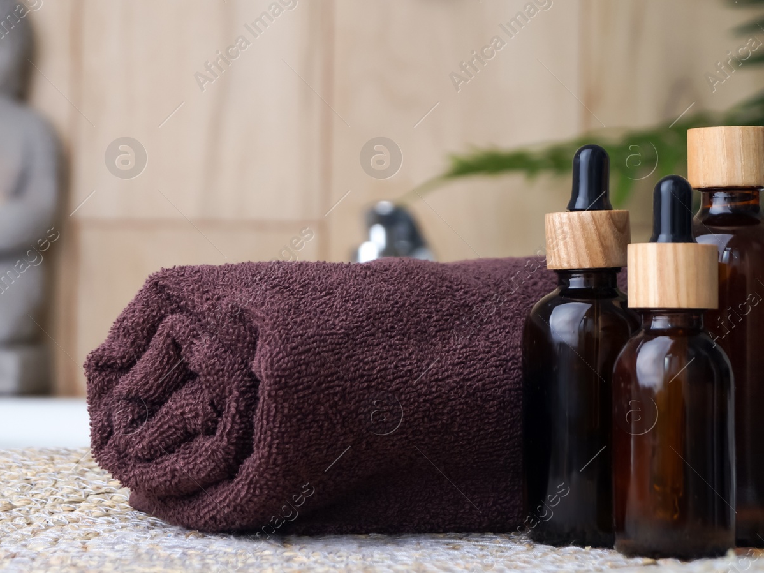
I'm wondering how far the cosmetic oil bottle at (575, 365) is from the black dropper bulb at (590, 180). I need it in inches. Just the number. 2.2
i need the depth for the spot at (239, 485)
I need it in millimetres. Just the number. 378
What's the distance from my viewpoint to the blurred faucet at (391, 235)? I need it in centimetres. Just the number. 77.2
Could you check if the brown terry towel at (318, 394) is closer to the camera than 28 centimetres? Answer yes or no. no
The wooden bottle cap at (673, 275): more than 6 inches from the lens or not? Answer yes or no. yes
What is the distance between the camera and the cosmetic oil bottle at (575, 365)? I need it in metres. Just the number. 0.372
